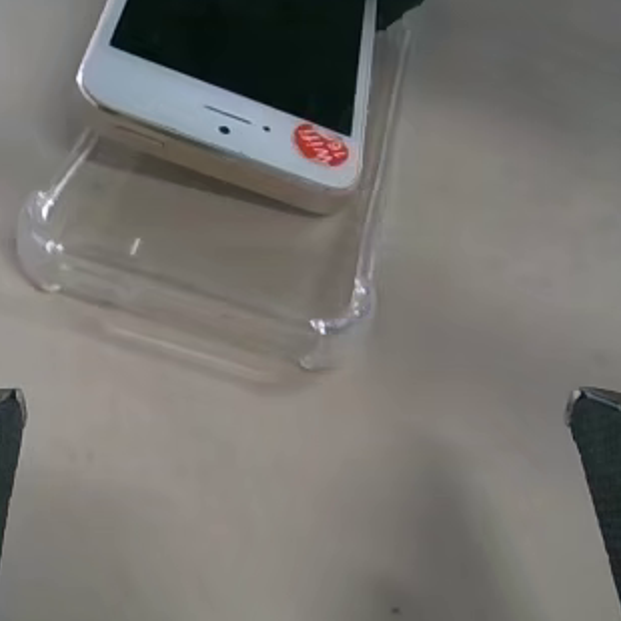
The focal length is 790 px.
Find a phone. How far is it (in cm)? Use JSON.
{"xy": [229, 61], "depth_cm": 15.3}
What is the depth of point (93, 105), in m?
0.140
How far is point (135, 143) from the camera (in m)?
0.144
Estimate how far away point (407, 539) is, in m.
0.114
